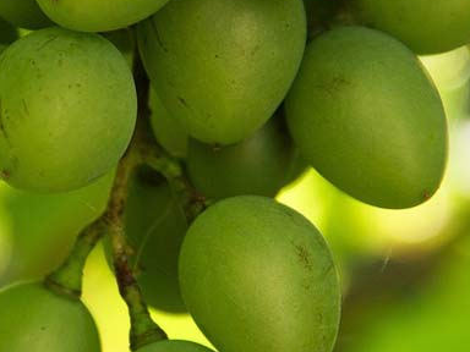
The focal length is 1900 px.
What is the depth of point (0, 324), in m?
0.222
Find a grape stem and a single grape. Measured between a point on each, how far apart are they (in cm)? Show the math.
Grape stem: pixel (77, 259), depth ≈ 22.7 cm
Single grape: pixel (223, 49), depth ≈ 21.7 cm
Offset in the image plane ≈ 2.9 cm
Depth offset = 22.7 - 21.7 = 1.0 cm
Distance = √(offset in the image plane² + depth offset²) = √(2.9² + 1.0²) = 3.1 cm
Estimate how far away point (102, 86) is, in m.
0.211
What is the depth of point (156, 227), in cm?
24.0
